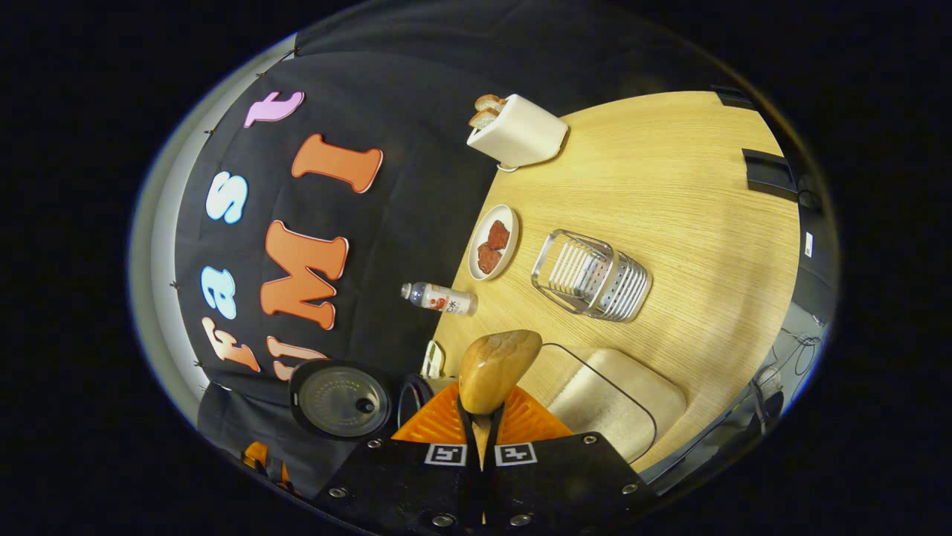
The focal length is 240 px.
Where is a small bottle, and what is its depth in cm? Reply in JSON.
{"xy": [440, 298], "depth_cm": 55.0}
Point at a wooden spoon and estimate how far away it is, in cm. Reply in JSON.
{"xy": [495, 368], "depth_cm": 9.4}
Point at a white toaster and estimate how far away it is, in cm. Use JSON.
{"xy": [518, 132], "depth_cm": 37.1}
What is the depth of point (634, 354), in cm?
21.6
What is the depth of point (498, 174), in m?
0.716
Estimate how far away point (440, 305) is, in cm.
55.6
